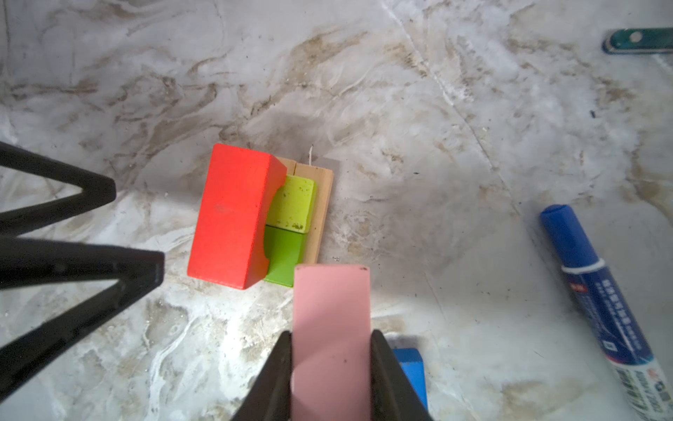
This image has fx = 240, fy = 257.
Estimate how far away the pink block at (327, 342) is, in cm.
8.7
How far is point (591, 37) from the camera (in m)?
0.16
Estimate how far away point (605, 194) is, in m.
0.15
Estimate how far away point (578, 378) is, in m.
0.15
